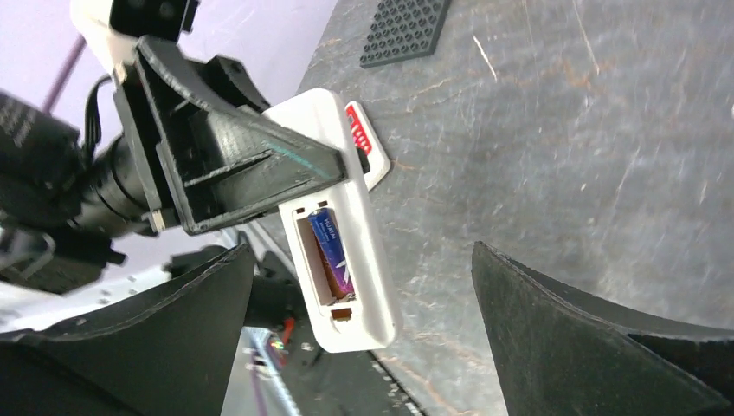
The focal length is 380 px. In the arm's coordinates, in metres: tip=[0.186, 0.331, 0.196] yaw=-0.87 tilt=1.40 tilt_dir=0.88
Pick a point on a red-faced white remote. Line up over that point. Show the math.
Red-faced white remote: pixel (368, 138)
Going straight down, the gripper lands at: (554, 308)
Offset right in the picture ≈ -0.161 m
Offset up in the picture ≈ 0.220 m
Picture right, in the arm's axes = (cos(yaw), sin(yaw)) = (cos(-0.87), sin(-0.87)) = (0.645, -0.764)
Picture up, in the arm's axes = (-sin(yaw), cos(yaw)) = (0.764, 0.645)
Move = offset right × picture right + offset up × picture up = -0.161 × (0.645, -0.764) + 0.220 × (0.764, 0.645) = (0.064, 0.265) m
New position = tip + move = (0.186, 0.331) + (0.064, 0.265) = (0.250, 0.596) m
Length of the move = √(0.064² + 0.265²) = 0.273 m
Already lined up (within 0.02 m)? 0.273 ≥ 0.02, so no
